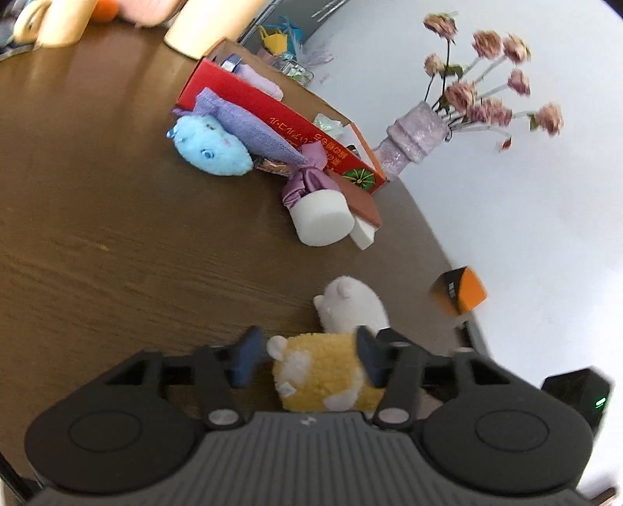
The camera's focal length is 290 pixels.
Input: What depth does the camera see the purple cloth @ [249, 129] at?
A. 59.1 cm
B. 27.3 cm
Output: B
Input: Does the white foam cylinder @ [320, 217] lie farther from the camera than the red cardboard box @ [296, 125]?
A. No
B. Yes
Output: A
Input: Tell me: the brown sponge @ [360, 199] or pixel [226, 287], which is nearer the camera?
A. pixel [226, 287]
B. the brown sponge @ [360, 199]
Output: A
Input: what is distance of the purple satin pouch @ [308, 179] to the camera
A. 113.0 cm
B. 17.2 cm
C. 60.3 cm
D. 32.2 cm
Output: D
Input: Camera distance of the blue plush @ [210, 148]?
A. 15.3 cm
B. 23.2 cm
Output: B
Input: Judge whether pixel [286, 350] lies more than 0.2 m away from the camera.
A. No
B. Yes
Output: A
